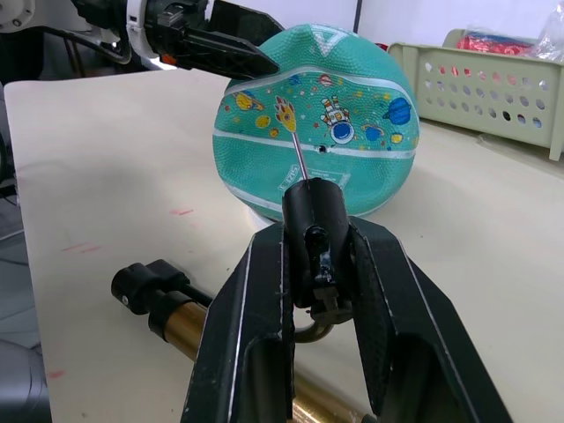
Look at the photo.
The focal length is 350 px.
Less than 16 centimeters between the lens and pixel [64, 18]? no
Find the distance between pixel [148, 213] and the camera. Roughly is fine. 33 centimeters
Looking at this photo, what's the depth of pixel [77, 171]? Roughly is fine. 38 centimeters
From the camera, how far is pixel [79, 197]? Roughly is fine. 34 centimeters
